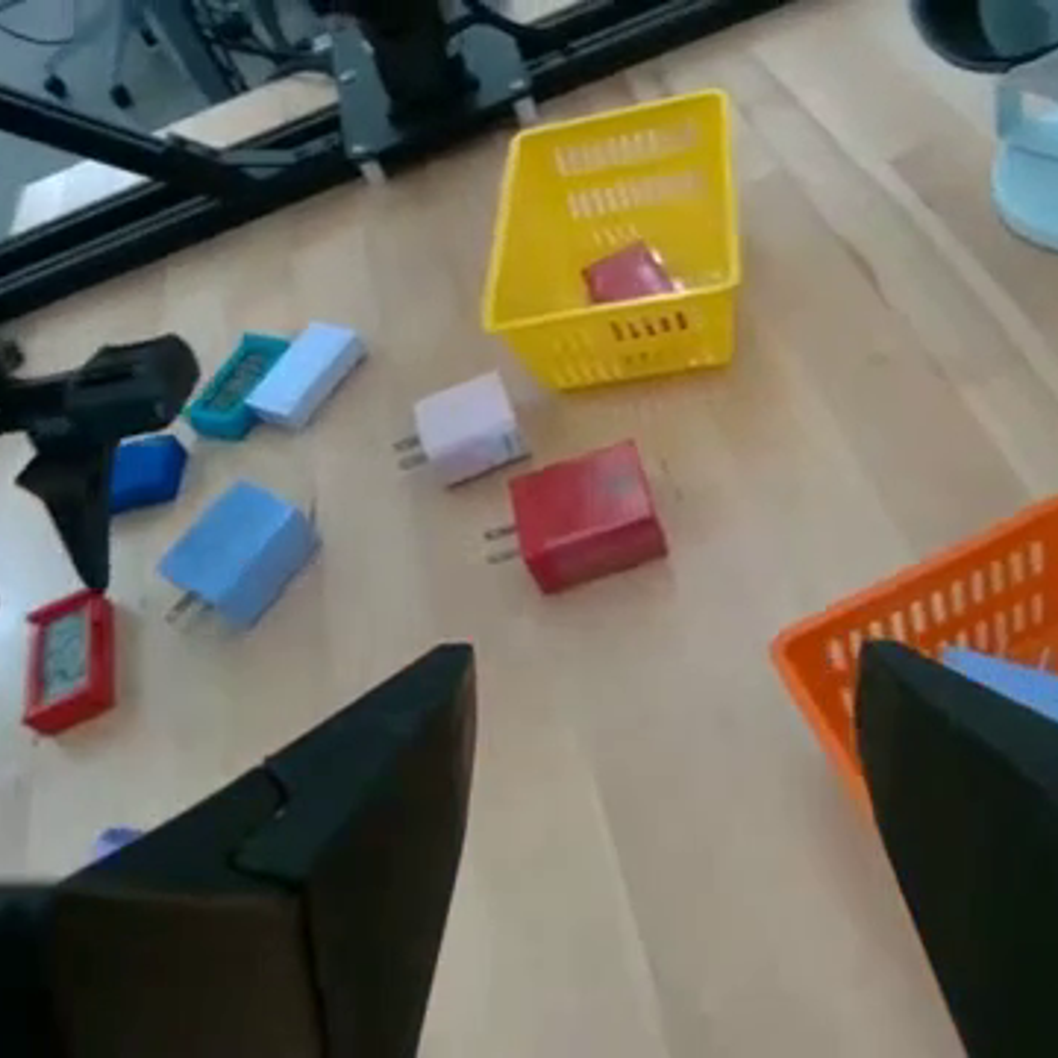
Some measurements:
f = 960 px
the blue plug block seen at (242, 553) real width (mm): 55
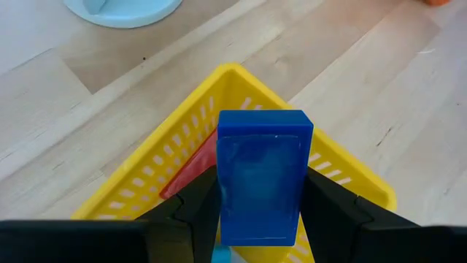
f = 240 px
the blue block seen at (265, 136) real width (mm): 33
